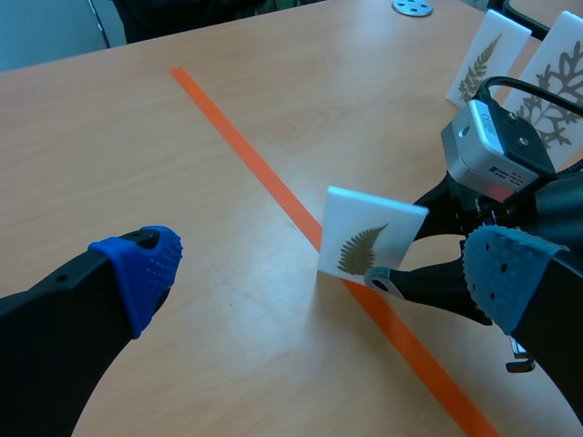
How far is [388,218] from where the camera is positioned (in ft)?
0.759

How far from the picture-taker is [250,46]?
0.523 m

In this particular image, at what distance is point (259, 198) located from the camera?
0.356 metres

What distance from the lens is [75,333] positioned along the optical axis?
0.239 feet

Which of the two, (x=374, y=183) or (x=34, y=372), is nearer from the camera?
(x=34, y=372)

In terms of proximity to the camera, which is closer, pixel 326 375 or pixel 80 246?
pixel 326 375

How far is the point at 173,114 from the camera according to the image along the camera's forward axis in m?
0.423

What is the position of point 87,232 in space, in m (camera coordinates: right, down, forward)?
(-0.186, 0.006, 0.321)

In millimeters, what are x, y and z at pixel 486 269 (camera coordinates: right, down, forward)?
(54, 12, 99)

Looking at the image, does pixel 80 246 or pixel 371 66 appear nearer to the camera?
pixel 80 246

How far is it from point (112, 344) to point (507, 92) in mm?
576

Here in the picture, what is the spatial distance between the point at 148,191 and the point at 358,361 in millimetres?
250

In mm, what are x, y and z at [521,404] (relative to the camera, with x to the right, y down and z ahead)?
(164, 129, 256)

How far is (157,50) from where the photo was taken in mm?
503

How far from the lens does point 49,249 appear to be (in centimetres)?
30.9

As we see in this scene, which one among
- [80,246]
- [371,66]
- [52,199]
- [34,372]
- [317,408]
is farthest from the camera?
[371,66]

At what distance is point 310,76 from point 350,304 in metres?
0.330

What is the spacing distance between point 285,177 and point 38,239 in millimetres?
233

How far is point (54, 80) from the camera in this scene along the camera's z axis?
45.0 centimetres

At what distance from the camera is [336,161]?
0.393 m

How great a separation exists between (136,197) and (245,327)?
172mm

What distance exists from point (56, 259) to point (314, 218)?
229mm

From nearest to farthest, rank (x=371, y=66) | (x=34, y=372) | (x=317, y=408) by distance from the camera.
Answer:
(x=34, y=372), (x=317, y=408), (x=371, y=66)
